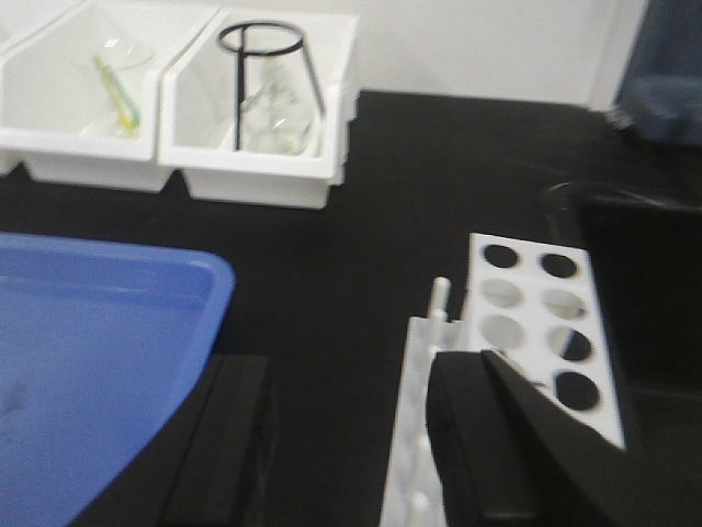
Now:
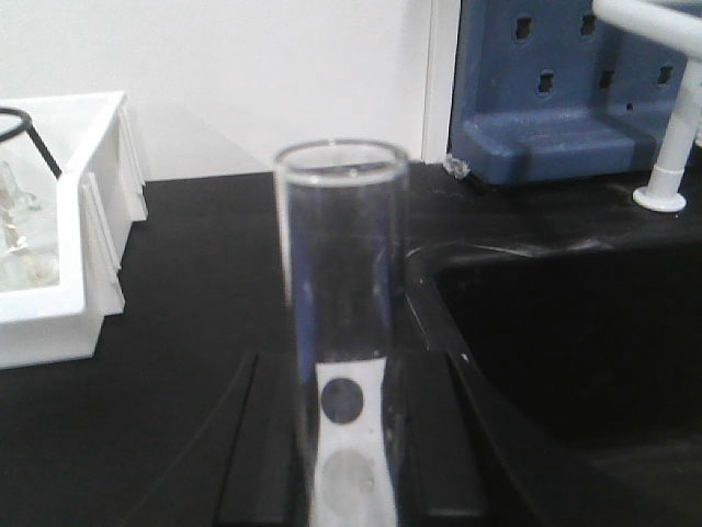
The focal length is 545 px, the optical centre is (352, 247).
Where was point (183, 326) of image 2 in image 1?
[380, 204]
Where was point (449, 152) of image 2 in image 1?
[615, 103]
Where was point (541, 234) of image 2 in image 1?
[680, 191]
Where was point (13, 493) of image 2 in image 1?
[280, 279]
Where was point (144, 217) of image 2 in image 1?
[356, 118]
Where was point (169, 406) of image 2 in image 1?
[371, 253]
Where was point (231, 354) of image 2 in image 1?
[413, 230]
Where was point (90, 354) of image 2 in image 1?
[321, 208]
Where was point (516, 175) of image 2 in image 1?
[672, 136]
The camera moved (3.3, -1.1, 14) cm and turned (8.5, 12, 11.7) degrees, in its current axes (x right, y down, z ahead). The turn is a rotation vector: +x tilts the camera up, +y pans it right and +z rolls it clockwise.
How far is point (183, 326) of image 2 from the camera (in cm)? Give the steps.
Same point in image 1: (380, 204)
Lens distortion: small
Corrected for the turn = (380, 204) rotated by (-8.5, -12, -11.7) degrees = (265, 292)
Shift in x = 265 - 183 = 82 px
Pixels from centre = 265 - 352 = -87 px
Depth = (focal length · move right - pixels from centre · move ahead) / shift = (545 · 3.3 - (-87) · 14) / 82 = (1798.5 - (-1218)) / 82 = 3016.5 / 82 = 36.8 cm
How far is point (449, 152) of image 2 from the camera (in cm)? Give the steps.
Same point in image 1: (615, 103)
Lens distortion: small
Corrected for the turn = (615, 103) rotated by (-8.5, -12, -11.7) degrees = (458, 159)
Shift in x = 458 - 449 = 9 px, too small to triangulate
Depth ≈ 59.7 cm
